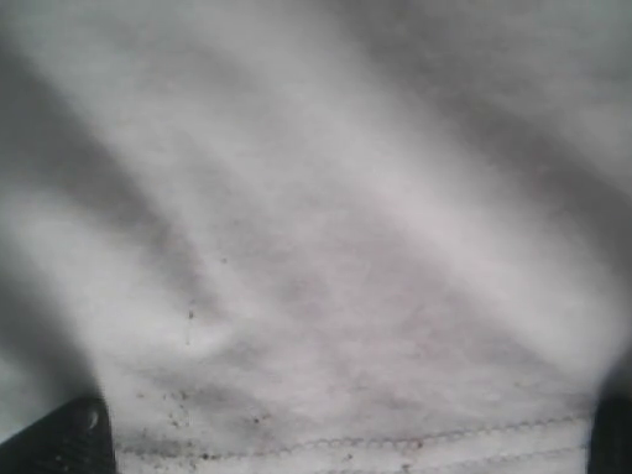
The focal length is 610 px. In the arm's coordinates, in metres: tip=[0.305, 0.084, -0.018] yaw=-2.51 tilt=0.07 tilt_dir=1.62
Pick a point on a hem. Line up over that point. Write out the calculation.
Hem: pixel (354, 452)
Where the gripper would land: (359, 435)
Gap right in the image ≈ -0.002 m
Gap up in the image ≈ -0.004 m
Image right, in the arm's axes = (cos(yaw), sin(yaw)) = (cos(-2.51), sin(-2.51)) = (-0.807, -0.590)
Image up, in the arm's axes = (-sin(yaw), cos(yaw)) = (0.590, -0.807)
Move = gap right · image right + gap up · image up = -0.002 · (-0.807, -0.590) + (-0.004) · (0.590, -0.807) = (-0.001, 0.004) m
Goal = tip + move = (0.305, 0.084) + (-0.001, 0.004) = (0.304, 0.088) m
Distance to move = √((-0.001)² + 0.004²) = 0.004 m
Lined up already (within 0.02 m)? 0.004 < 0.02, so yes
